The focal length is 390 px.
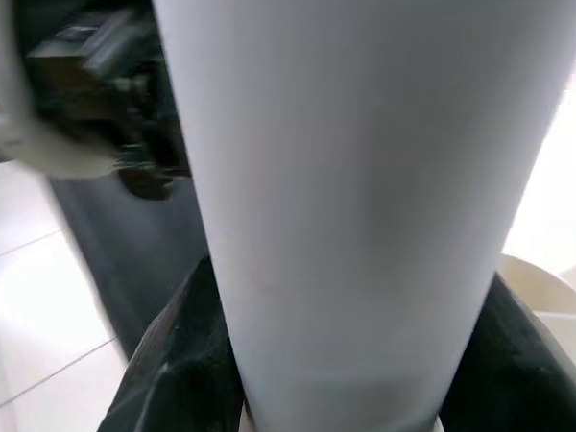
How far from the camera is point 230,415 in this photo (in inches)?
2.44

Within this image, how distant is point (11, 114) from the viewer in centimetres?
9.1

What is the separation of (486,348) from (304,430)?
31mm

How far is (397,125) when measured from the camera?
0.05 metres

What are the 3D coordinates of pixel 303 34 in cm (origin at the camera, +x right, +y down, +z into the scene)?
(0.2, -2.0, 4.1)

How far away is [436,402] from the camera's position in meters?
0.06

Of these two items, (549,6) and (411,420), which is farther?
(411,420)

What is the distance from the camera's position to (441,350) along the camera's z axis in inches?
2.24

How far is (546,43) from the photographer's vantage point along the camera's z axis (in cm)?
4.4

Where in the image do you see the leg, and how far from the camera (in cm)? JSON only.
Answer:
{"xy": [363, 174], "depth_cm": 4.9}

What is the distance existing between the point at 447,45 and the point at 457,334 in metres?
0.04

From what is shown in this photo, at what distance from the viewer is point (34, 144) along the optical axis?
9.7 cm

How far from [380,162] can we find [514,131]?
0.059ft

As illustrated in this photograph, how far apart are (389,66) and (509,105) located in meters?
0.02

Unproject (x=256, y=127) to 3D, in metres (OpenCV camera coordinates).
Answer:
(-0.004, -0.011, 0.049)

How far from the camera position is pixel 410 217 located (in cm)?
5.3
